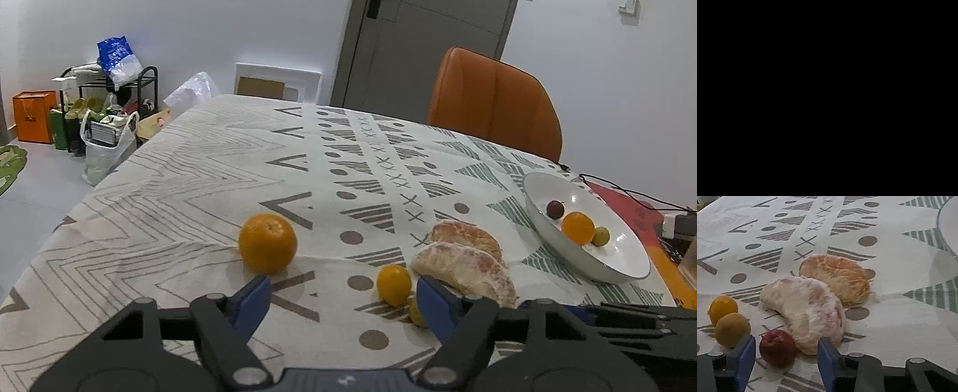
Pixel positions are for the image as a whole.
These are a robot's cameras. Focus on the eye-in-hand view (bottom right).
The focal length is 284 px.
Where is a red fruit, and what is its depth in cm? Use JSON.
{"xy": [778, 347], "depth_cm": 17.9}
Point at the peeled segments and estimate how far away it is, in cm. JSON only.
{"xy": [804, 314], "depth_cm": 20.2}
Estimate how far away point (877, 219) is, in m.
0.301
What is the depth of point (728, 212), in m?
0.472
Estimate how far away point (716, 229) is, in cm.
41.4
